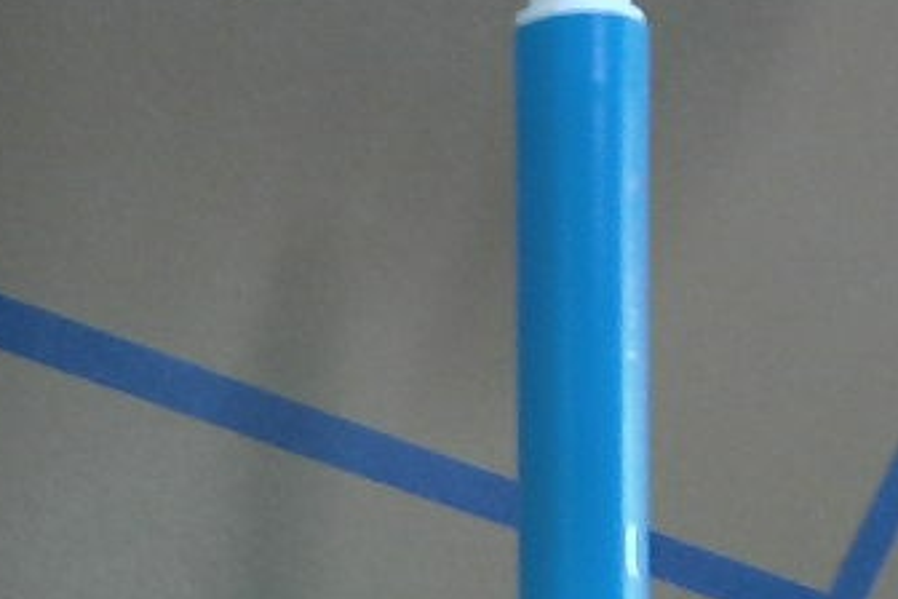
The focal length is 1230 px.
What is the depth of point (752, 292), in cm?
26.5
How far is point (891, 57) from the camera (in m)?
0.263
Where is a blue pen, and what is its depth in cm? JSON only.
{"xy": [583, 44], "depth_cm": 12.4}
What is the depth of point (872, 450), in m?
0.278
